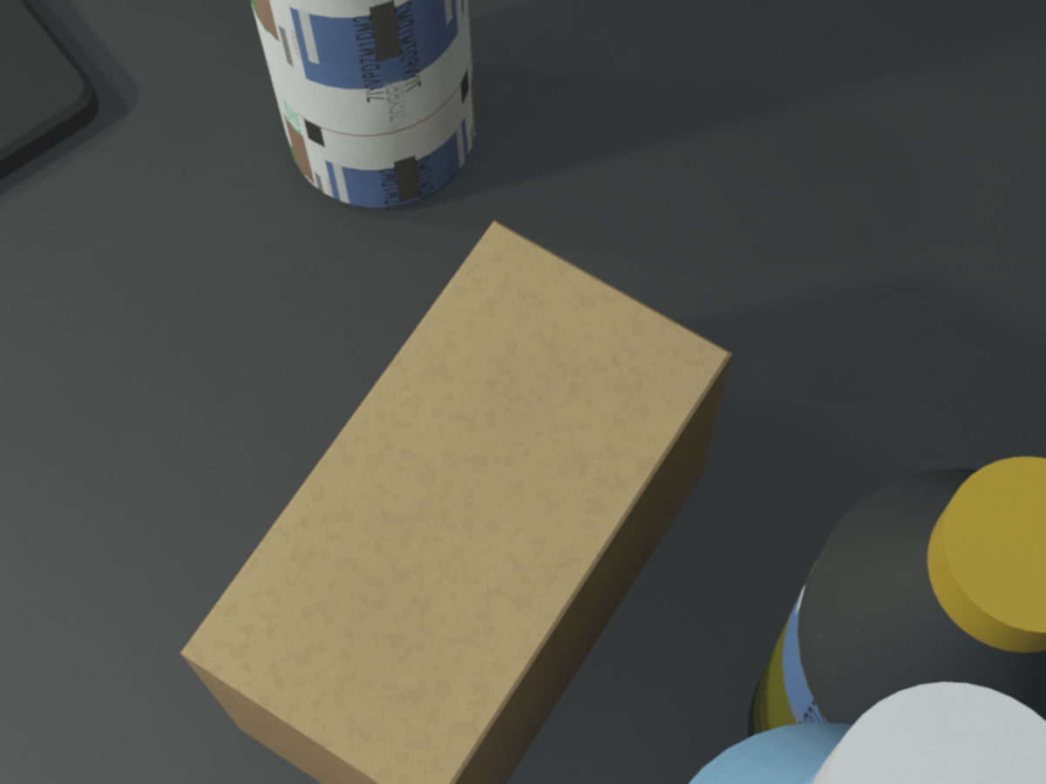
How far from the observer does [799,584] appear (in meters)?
0.44

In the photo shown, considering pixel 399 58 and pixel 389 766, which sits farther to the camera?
pixel 399 58

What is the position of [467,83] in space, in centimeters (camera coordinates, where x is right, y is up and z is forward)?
(-1.5, 8.1, 45.8)

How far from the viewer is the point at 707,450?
436 mm

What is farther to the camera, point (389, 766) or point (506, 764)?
point (506, 764)

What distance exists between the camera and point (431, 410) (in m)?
0.38

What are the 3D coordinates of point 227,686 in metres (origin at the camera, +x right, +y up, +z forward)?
(-0.061, -0.061, 0.360)

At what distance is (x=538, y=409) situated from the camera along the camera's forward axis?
37.7cm

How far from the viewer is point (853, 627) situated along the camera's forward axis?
0.32 meters

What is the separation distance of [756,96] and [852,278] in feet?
0.21

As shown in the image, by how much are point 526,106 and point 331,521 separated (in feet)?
0.57

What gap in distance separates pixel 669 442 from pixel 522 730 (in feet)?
0.26

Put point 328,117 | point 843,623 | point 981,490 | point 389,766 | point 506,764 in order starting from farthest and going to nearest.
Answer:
point 328,117 → point 506,764 → point 389,766 → point 843,623 → point 981,490

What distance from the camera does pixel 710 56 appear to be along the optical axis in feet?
1.65

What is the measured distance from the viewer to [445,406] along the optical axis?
378 mm

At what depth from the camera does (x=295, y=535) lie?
0.37 metres

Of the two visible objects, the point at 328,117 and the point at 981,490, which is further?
the point at 328,117

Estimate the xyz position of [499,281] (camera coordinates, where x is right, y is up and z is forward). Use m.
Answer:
(-0.005, 0.025, 0.389)

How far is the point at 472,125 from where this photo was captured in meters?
0.48

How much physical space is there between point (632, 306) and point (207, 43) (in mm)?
187

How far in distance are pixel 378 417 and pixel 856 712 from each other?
121 mm

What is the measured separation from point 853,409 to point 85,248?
215mm

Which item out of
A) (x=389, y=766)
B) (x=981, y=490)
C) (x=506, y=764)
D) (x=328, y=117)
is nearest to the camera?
(x=981, y=490)
